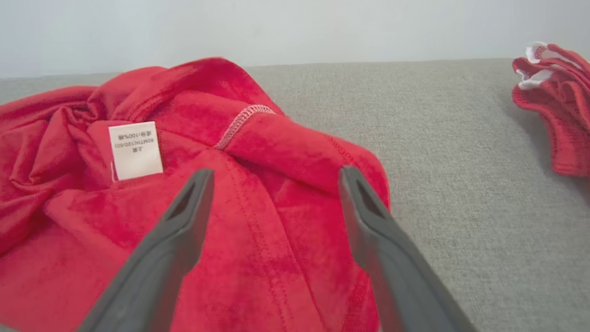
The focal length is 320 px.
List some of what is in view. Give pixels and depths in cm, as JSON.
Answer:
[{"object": "red cloth", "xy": [262, 260], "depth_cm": 16.5}]

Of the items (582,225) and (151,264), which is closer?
(151,264)

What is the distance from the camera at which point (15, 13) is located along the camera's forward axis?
536 mm

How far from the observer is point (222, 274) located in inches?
6.38

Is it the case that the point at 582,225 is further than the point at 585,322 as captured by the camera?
Yes

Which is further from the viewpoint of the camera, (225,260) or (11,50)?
(11,50)

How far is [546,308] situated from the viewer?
0.493 feet

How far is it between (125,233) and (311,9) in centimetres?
45.2

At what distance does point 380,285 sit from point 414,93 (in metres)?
0.27

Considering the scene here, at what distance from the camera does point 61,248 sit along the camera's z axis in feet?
0.60

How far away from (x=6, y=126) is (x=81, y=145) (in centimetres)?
6.8

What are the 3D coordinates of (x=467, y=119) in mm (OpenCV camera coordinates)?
(147, -40, 267)

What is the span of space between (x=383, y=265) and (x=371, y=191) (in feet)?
0.09

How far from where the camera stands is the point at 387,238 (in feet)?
0.26

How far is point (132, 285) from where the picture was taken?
65 mm

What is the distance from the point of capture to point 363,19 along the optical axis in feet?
1.64

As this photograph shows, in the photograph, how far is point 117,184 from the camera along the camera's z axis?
0.18 metres

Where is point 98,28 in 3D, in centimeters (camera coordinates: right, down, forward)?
(-35.6, -24.9, 54.4)
